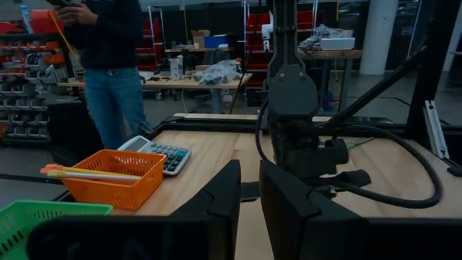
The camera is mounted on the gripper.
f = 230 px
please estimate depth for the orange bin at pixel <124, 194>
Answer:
37.6 cm
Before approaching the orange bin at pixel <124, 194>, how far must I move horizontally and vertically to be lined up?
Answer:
left: 18.6 cm / down: 16.8 cm
